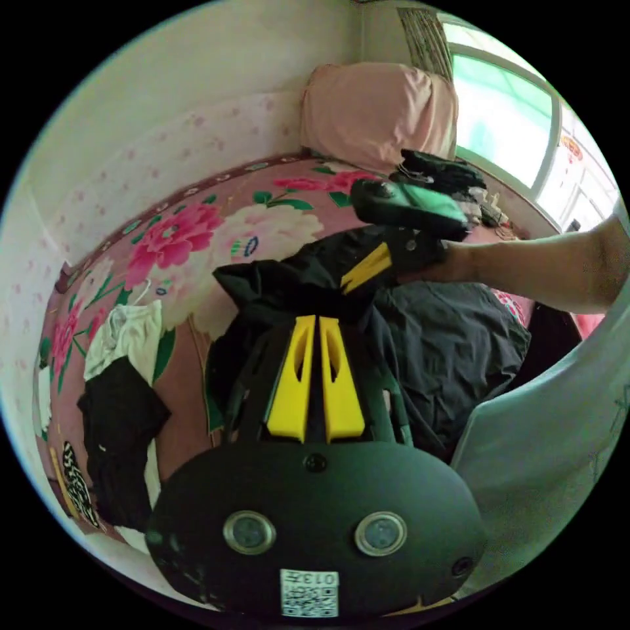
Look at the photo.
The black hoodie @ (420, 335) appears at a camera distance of 0.404 m.
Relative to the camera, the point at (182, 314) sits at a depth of 0.484 m.
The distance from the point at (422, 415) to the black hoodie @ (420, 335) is 0.186 m.
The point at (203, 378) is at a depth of 0.370 m.
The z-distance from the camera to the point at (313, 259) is 0.526 m.
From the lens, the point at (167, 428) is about 0.320 m away.
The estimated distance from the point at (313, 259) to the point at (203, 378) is 0.430 m.
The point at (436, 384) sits 0.344 m from the camera.
